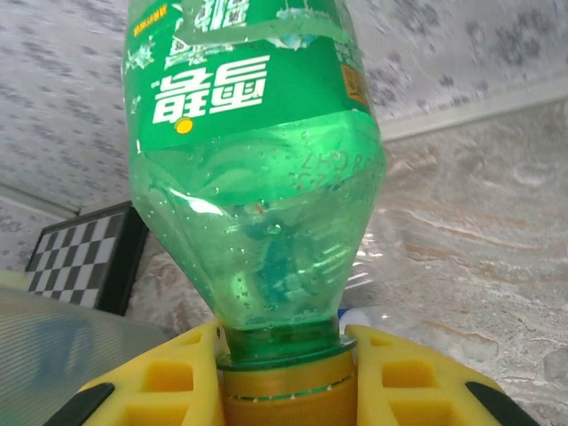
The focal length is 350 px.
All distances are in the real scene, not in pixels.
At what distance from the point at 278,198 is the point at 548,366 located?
9.28 inches

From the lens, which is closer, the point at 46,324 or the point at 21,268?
the point at 46,324

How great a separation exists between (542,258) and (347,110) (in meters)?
0.235

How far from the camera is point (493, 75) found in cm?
29.8

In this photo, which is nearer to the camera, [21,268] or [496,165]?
[496,165]

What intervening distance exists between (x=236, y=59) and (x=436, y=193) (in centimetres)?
26.6

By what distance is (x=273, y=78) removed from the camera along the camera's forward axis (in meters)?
0.064

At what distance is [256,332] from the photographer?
0.219 ft

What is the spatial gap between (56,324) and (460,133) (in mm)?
388

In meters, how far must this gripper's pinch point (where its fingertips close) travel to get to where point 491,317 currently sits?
0.201

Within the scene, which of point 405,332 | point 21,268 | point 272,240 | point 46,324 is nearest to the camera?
point 272,240

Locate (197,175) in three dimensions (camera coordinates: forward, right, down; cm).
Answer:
(6.3, -1.6, -0.7)

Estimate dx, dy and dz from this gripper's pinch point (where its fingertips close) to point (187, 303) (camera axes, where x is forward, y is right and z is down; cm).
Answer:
(33.5, -12.2, 7.6)

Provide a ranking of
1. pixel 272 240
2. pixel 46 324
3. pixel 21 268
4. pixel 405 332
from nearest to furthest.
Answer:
1. pixel 272 240
2. pixel 405 332
3. pixel 46 324
4. pixel 21 268

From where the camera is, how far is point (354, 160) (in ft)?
0.214

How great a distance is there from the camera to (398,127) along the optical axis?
0.351 meters

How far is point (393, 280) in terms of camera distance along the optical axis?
0.935 feet

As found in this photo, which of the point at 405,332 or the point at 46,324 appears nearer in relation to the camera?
the point at 405,332

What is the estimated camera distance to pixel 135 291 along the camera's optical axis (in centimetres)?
50.8

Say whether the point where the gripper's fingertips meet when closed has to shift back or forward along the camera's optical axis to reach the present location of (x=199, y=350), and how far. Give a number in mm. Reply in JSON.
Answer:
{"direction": "back", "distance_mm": 18}

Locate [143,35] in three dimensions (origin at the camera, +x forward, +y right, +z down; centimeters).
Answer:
(7.2, -3.0, -3.7)

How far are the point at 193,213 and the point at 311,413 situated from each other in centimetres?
4.2

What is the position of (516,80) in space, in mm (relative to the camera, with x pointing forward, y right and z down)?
(293, 198, -114)

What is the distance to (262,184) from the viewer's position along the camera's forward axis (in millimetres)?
62

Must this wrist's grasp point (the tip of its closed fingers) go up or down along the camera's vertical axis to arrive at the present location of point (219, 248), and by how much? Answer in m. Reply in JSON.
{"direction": "up", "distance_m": 0.029}

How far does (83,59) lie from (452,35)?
13.95 inches

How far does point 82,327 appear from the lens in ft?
1.039
